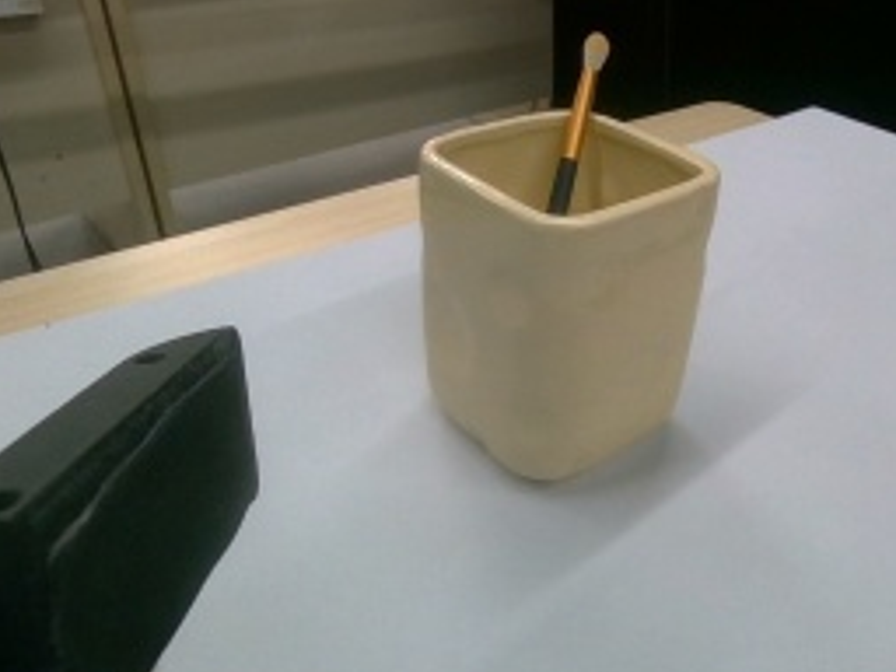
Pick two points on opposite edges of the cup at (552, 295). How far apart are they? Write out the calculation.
Real size ≈ 9.8 cm
Edge pixels: (425, 295), (701, 295)
Size in pixels = 701 - 425 = 276 px
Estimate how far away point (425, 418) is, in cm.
30.0
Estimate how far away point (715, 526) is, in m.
0.26
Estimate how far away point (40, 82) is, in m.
1.19
